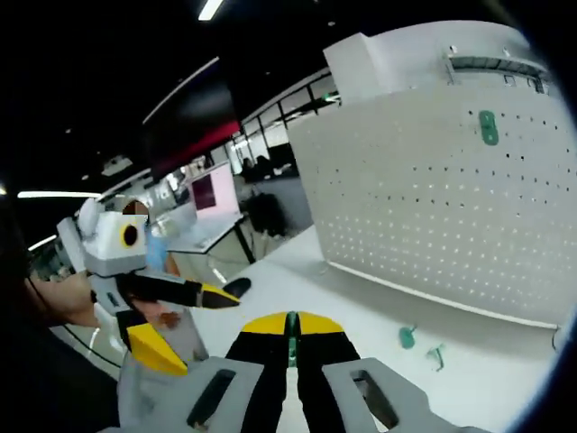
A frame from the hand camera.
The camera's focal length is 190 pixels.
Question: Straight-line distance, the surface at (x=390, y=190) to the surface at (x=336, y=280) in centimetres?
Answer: ~25.9 centimetres

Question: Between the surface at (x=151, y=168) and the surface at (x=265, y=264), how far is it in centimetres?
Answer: ~76.2 centimetres

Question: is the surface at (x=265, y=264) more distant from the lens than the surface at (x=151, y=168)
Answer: no

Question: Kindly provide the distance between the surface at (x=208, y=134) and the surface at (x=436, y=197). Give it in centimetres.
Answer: ~70.2 centimetres

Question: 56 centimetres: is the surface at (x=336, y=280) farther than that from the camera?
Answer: no

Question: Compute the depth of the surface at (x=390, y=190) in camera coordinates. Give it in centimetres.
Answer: ~28.3 centimetres

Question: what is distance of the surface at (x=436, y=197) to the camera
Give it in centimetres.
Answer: ~22.2 centimetres

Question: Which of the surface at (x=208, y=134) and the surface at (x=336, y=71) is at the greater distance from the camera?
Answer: the surface at (x=336, y=71)

